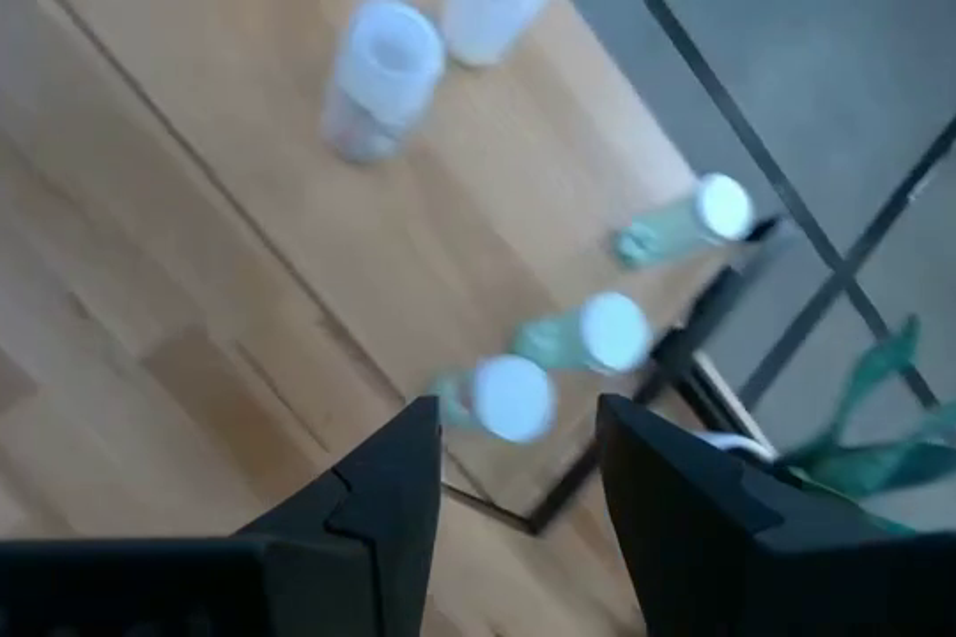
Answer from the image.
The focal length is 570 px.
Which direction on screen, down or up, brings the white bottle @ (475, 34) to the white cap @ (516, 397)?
down
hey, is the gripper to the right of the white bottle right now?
yes
